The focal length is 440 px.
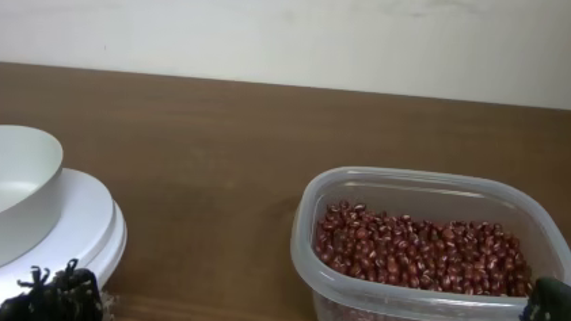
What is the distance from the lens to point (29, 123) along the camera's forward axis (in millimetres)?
517

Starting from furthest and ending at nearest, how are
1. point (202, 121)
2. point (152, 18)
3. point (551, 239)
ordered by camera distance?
point (152, 18) → point (202, 121) → point (551, 239)

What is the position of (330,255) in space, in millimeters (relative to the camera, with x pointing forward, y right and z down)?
(271, 28, 57)

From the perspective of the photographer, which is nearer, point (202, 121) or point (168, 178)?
point (168, 178)

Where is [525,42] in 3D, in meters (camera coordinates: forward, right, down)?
(0.547, 0.315, -0.155)

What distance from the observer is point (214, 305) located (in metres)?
0.307

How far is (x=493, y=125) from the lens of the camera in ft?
1.774

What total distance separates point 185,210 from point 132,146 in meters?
0.130

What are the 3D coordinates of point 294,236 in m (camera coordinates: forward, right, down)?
(0.258, 0.006, 0.043)

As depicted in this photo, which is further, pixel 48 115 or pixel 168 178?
pixel 48 115

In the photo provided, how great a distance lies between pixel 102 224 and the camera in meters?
0.319

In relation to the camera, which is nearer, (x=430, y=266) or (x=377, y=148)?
(x=430, y=266)

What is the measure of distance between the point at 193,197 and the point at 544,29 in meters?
0.480

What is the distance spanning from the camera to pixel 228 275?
329 millimetres

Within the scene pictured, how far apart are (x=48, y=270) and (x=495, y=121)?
1.665ft

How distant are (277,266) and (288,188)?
0.098 meters

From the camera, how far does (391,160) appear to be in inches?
18.26

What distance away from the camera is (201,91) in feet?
1.975

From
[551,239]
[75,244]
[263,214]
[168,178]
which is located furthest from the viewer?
[168,178]

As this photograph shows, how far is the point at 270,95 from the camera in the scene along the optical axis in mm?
600

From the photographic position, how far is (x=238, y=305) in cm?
30.7

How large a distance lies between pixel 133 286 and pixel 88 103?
0.324 m

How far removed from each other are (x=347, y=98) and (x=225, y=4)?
0.206 meters
